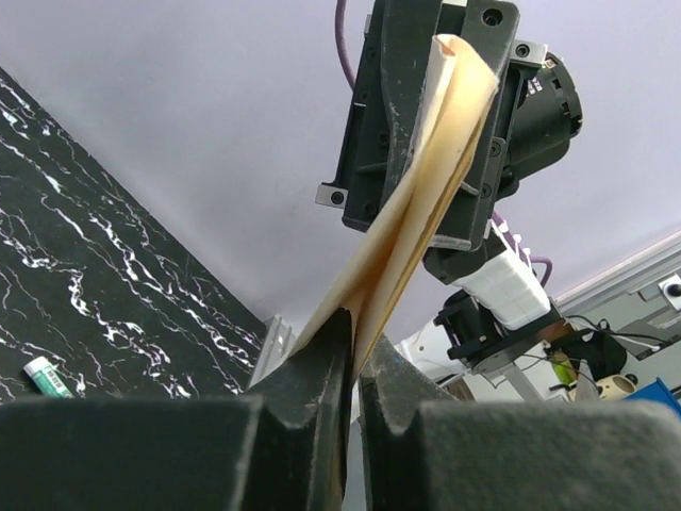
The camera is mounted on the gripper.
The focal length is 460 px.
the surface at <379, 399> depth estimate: 75 mm
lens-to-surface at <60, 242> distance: 606 mm
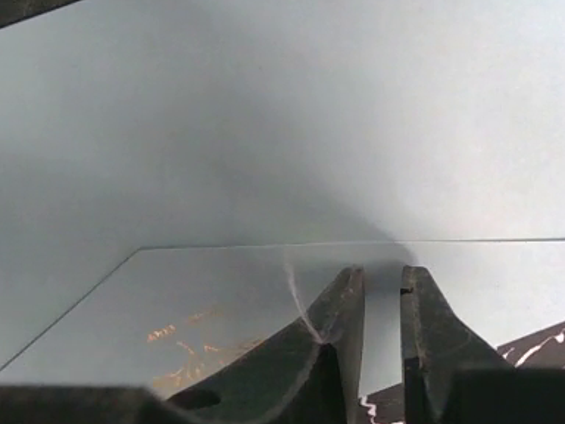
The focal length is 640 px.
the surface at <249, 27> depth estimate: 132 mm
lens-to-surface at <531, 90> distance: 135 mm
